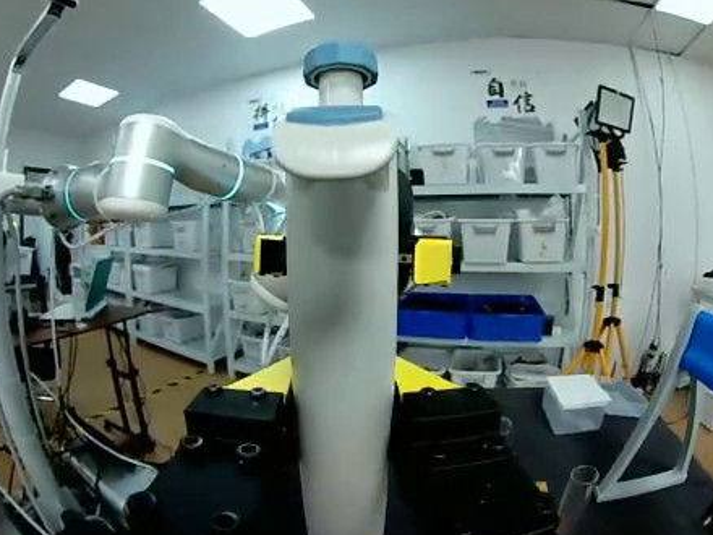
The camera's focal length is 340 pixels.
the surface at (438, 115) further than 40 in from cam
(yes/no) Yes.
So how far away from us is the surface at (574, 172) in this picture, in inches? Around 60.5 in.
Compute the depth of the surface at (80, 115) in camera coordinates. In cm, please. Around 305.3 cm.
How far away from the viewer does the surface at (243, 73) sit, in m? Around 2.715 m.
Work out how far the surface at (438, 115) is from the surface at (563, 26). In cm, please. Around 126.2 cm.
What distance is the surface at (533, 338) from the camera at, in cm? Around 163.2 cm.
